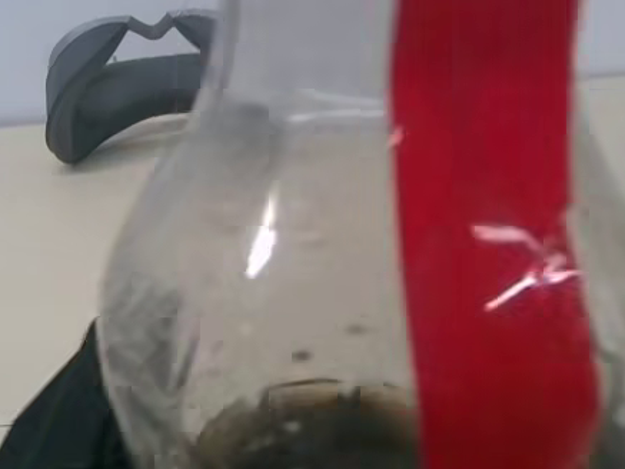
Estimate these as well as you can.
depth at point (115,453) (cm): 7
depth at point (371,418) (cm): 8
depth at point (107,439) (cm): 7
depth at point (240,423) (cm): 9
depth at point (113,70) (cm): 41
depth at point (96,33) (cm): 37
